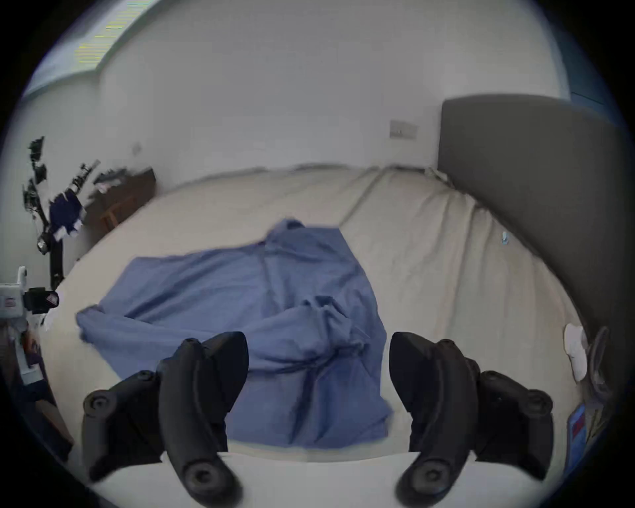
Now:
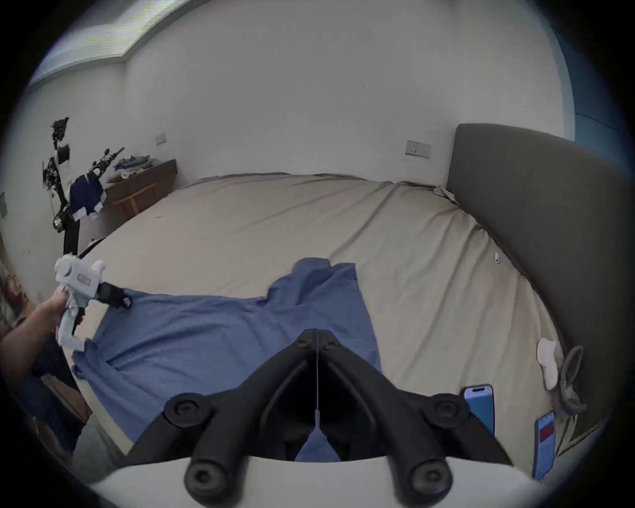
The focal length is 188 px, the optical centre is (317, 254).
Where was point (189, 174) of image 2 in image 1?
[167, 182]
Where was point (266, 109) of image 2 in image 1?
[239, 104]
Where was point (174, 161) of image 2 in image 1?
[151, 170]
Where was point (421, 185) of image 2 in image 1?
[410, 168]
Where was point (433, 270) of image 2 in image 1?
[439, 255]
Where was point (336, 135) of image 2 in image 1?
[315, 124]
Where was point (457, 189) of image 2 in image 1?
[449, 168]
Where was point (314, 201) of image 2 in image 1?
[293, 192]
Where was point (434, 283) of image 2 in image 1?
[443, 272]
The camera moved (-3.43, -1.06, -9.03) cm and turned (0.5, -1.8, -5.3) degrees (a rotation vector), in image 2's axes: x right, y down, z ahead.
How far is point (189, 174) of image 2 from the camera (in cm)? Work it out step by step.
Match in image 1: (167, 182)
Lens distortion: too large to triangulate
Estimated depth ≈ 137.8 cm
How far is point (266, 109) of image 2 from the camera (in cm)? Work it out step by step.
Match in image 1: (239, 104)
Lens distortion: too large to triangulate
Estimated depth ≈ 100.4 cm
